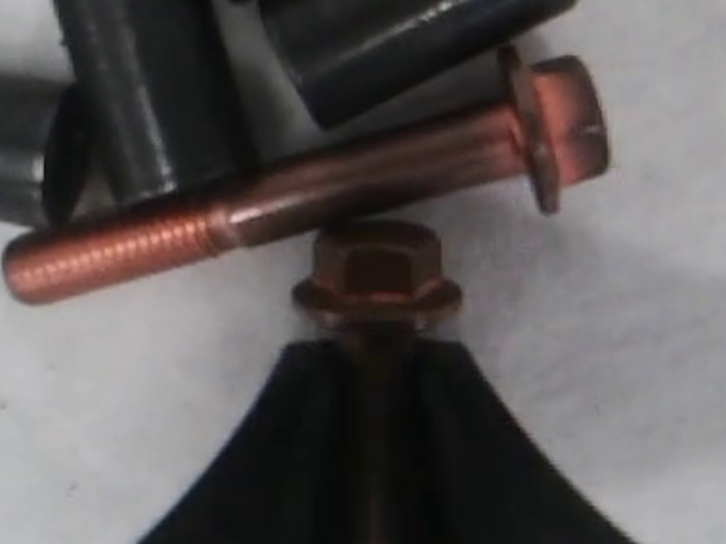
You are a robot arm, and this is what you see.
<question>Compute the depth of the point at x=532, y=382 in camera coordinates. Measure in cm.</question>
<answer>13</answer>
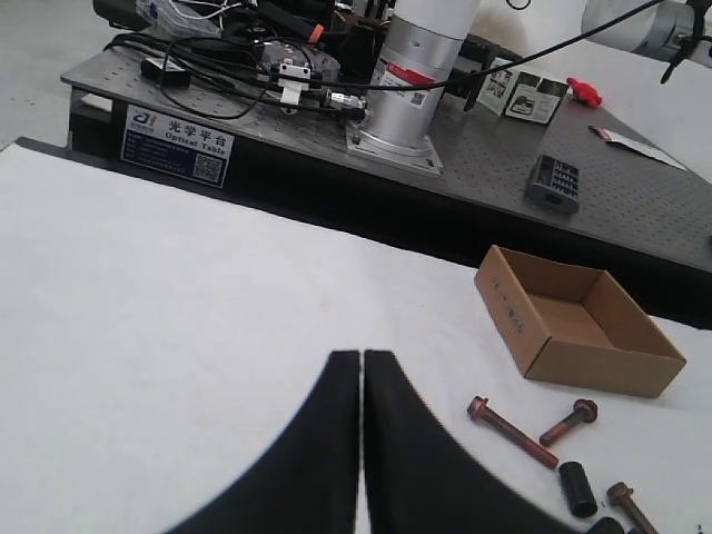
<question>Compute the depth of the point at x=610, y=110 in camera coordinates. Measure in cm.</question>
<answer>168</answer>
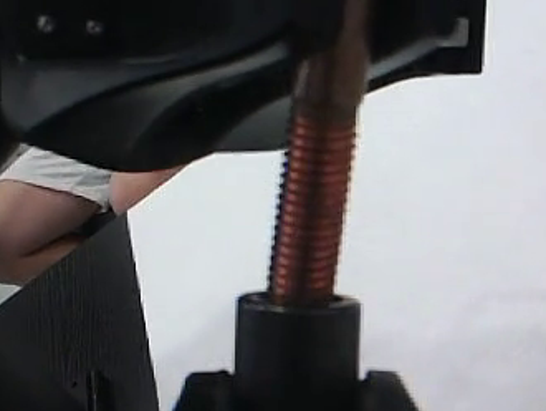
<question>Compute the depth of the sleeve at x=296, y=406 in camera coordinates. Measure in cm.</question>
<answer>10</answer>
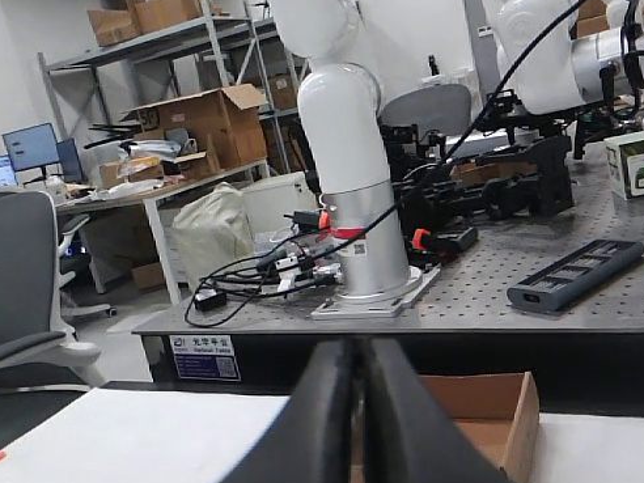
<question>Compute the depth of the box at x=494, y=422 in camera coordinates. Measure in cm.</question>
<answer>64</answer>
